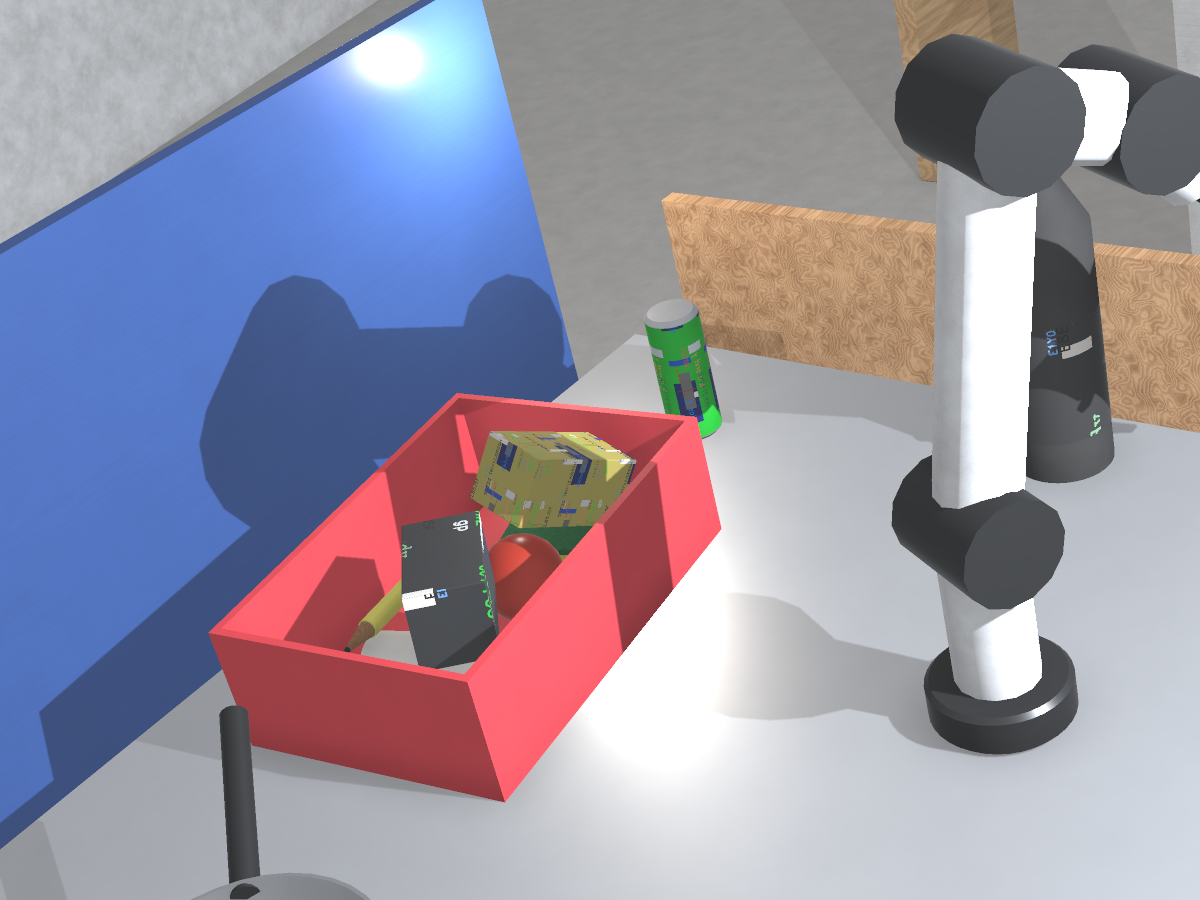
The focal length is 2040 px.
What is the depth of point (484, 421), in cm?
192.1
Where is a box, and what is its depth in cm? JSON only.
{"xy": [550, 478], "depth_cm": 174.4}
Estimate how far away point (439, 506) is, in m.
1.911
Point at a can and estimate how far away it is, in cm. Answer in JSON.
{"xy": [683, 363], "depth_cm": 194.9}
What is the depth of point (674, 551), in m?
1.784
